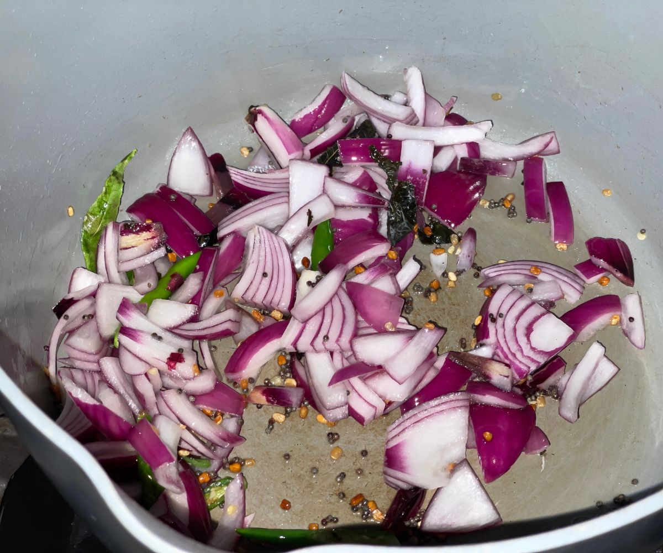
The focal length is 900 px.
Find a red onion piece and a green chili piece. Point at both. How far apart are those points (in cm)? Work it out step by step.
Red onion piece: at (441, 132), depth: about 31.4 cm
Green chili piece: at (321, 243), depth: about 30.0 cm
Difference in the image plane: about 5.7 cm
Depth difference = 31.4 - 30.0 = 1.4 cm
Straight-line distance = sqrt(difference in the image plane^2 + depth difference^2) = sqrt(5.7^2 + 1.4^2) = 5.9 cm
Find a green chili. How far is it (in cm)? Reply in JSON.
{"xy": [320, 536], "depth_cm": 27.7}
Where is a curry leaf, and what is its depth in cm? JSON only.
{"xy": [103, 212], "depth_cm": 30.9}
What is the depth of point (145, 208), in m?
0.303
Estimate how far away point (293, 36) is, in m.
0.310
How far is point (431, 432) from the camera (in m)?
0.279
